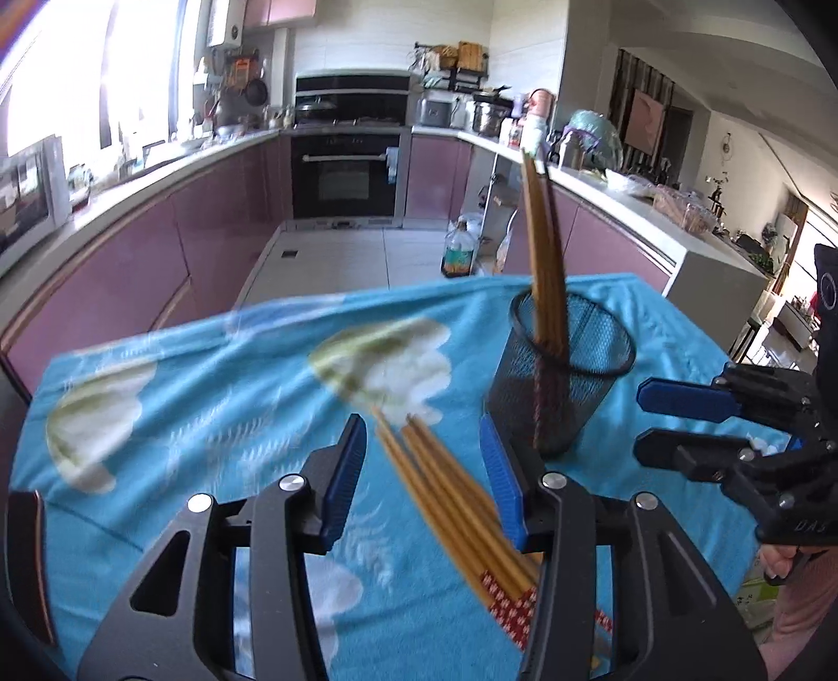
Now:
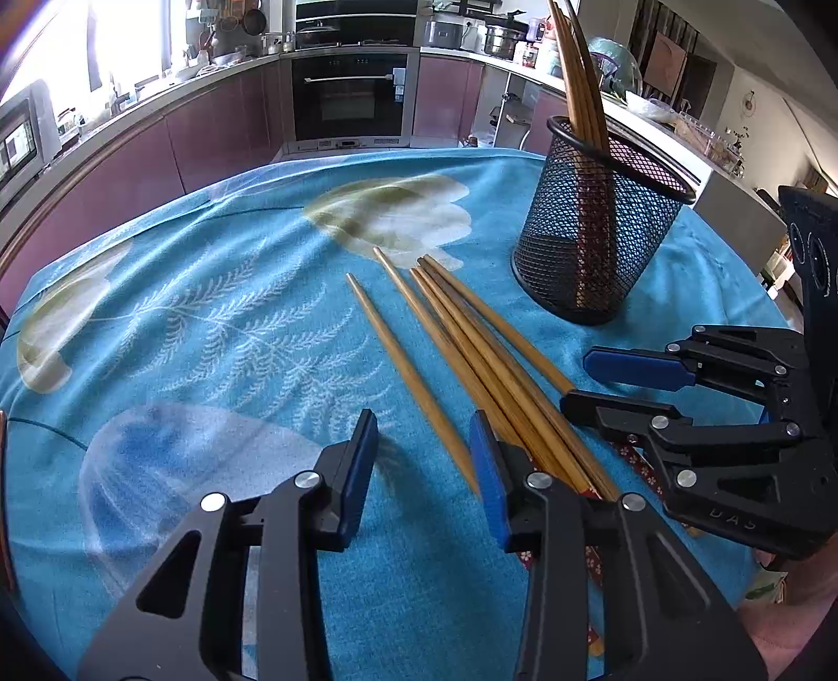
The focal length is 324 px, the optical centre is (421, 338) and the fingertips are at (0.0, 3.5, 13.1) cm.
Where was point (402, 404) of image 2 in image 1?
[397, 533]
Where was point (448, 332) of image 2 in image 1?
[428, 481]
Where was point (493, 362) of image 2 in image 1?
[463, 505]
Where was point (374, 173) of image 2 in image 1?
[368, 316]
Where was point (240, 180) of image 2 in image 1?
[251, 316]
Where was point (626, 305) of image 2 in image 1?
[580, 435]
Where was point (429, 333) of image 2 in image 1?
[414, 483]
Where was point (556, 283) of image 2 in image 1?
[520, 424]
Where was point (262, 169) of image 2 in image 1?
[270, 307]
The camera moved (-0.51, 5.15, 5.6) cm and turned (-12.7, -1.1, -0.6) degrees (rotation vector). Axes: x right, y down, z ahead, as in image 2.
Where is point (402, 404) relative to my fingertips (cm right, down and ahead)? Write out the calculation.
In image 1: (397, 533)
Lens distortion: too large to triangulate
Estimated depth: about 13.5 cm
Right of the camera = (x - centre x) * depth / focal length = (402 - 421) * 13.5 / 324 = -0.8 cm
Down from the camera = (y - centre y) * depth / focal length = (404 - 338) * 13.5 / 324 = 2.8 cm
Offset = (right, down, depth) - fingertips = (-0.8, 2.8, 13.5) - (0.0, 3.5, 13.1) = (-0.8, -0.7, 0.4) cm
Between the fingers? maybe
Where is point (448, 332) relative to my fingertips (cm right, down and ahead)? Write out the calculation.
In image 1: (428, 481)
Lens distortion: too large to triangulate
Estimated depth: about 16.0 cm
Right of the camera = (x - centre x) * depth / focal length = (448 - 421) * 16.0 / 324 = 1.3 cm
Down from the camera = (y - centre y) * depth / focal length = (332 - 338) * 16.0 / 324 = -0.3 cm
Offset = (right, down, depth) - fingertips = (1.3, -0.3, 16.0) - (0.0, 3.5, 13.1) = (1.3, -3.8, 2.9) cm
Between the fingers? no
